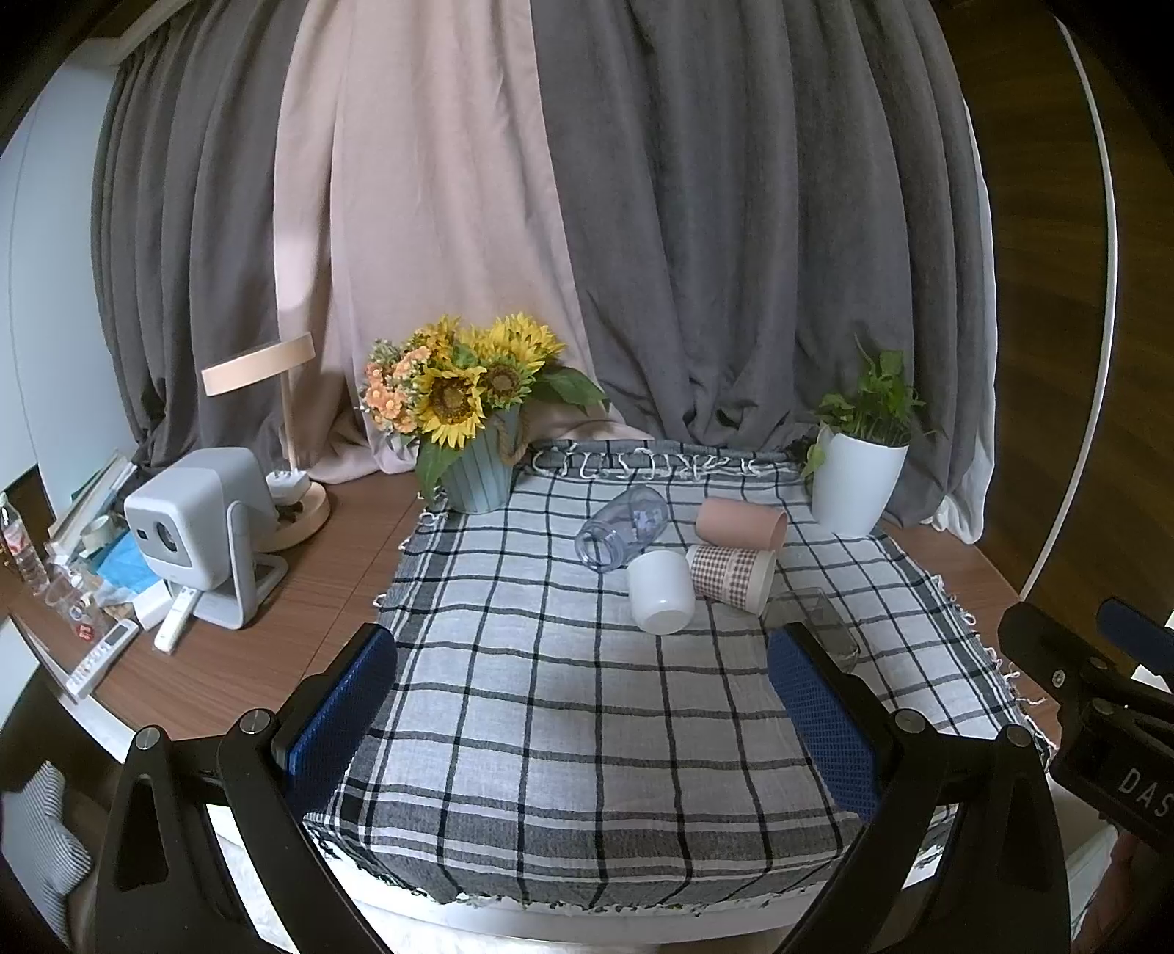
Taking horizontal pixel position as a number rising toward the right, does the white projector at <197, 518> score higher than the white potted plant at <858, 452>?
No.

After img = np.flipud(img), which side of the white cup at <662, 597> is the white potted plant at <858, 452> on, right or left?
Right.

If motion from the white cup at <662, 597>'s position to the white projector at <197, 518>'s position continued one more equal step, would it end up to the right or left of the white projector at <197, 518>?
Left.

